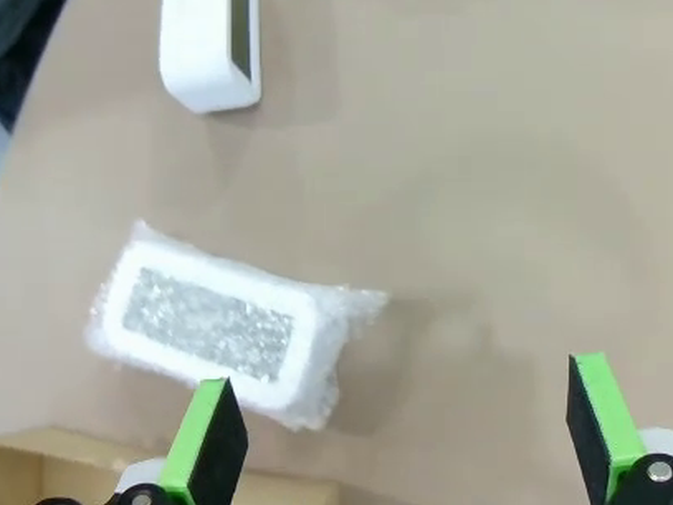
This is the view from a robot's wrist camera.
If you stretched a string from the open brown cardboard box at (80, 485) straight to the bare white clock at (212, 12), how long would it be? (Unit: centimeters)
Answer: My estimate is 36.3 centimeters.
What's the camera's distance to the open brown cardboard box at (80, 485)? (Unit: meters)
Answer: Maybe 0.421 meters.
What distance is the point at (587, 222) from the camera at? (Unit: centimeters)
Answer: Approximately 37.7 centimeters.
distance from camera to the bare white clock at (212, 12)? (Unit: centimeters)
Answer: 36.4 centimeters.
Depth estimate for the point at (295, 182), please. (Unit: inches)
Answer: 16.4 inches, roughly.
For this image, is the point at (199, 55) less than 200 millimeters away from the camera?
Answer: No
